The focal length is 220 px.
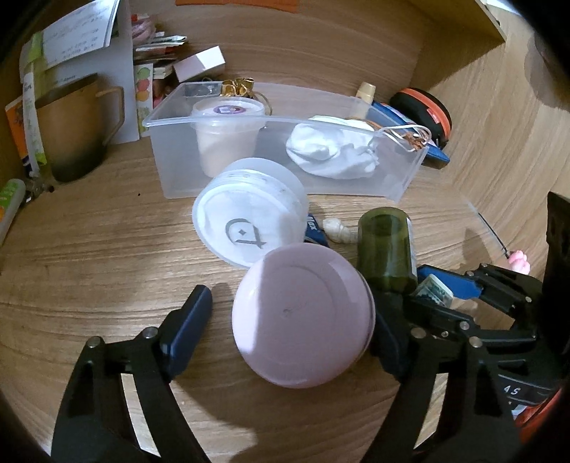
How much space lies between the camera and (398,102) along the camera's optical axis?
0.365 m

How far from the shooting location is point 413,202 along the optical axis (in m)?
0.246

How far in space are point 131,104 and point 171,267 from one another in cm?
23.5

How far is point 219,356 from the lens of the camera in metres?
0.099

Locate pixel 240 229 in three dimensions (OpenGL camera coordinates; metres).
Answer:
(-0.024, 0.000, -0.115)

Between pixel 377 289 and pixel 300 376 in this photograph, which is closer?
pixel 300 376

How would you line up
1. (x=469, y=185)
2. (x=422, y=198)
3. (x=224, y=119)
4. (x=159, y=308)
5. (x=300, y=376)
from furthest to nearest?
(x=469, y=185), (x=422, y=198), (x=224, y=119), (x=159, y=308), (x=300, y=376)

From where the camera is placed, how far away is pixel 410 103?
336mm

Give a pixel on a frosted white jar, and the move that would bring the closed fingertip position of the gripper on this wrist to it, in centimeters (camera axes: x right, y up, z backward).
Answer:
(249, 221), offset (-1.8, 4.0, 2.0)

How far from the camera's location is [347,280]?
0.280 ft

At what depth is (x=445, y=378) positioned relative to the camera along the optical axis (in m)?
0.100

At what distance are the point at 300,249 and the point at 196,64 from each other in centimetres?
30.7

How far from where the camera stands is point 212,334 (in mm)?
107

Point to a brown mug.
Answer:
[71,139]

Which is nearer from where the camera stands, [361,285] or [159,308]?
[361,285]

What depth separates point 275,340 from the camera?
3.05 inches

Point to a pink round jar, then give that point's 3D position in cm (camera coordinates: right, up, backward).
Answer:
[303,321], at (0.7, -3.5, -8.0)

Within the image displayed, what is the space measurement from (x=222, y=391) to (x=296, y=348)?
0.172 ft

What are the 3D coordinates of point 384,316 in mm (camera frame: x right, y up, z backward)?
(42, -36, -81)

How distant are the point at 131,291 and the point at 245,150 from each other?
128mm
